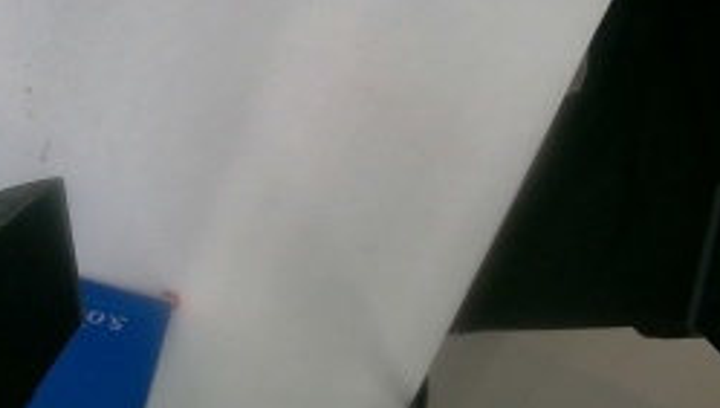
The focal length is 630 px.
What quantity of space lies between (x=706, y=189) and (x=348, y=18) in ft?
1.012

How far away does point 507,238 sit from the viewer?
0.470 metres

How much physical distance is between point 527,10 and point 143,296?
229mm

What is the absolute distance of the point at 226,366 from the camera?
339mm

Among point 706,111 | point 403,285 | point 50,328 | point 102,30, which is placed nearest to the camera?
point 50,328

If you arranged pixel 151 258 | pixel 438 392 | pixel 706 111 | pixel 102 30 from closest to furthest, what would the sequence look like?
pixel 102 30
pixel 151 258
pixel 706 111
pixel 438 392

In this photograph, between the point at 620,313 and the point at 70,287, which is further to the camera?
the point at 620,313

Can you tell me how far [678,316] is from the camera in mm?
492

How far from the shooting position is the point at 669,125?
0.458m

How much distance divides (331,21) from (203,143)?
8.1 centimetres

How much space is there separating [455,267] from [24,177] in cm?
21.6

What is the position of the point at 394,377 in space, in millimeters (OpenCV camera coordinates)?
(19, 96, 355)

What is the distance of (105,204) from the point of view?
29.3 cm

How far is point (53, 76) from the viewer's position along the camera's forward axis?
26.6 centimetres

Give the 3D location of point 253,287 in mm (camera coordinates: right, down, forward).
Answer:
(-55, 43, 322)

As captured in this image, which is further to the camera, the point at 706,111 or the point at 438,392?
the point at 438,392

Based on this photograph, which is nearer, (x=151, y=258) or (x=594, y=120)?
(x=151, y=258)

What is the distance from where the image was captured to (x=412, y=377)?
35.7 cm

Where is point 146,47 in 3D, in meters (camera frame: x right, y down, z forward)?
(-0.094, -0.068, 0.267)

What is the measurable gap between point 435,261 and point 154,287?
144 mm

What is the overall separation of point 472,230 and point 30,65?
223 mm

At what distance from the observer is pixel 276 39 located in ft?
0.897

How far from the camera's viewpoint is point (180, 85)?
0.904ft
